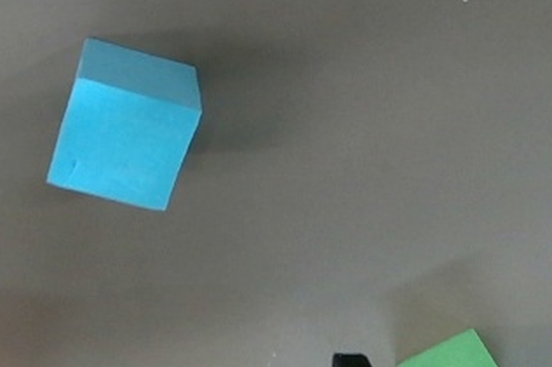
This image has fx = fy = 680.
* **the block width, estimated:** 6.2 cm
